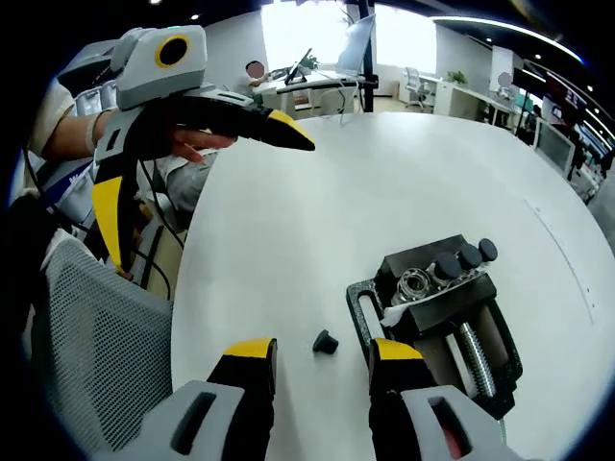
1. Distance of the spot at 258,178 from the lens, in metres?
About 0.300 metres.
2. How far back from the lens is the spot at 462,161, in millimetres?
About 296 millimetres.
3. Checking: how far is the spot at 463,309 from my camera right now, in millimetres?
About 102 millimetres.
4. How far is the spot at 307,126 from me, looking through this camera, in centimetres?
About 44.1 centimetres.
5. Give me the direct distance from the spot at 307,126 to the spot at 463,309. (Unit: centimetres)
About 48.8 centimetres.
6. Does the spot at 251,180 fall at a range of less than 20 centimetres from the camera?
No.
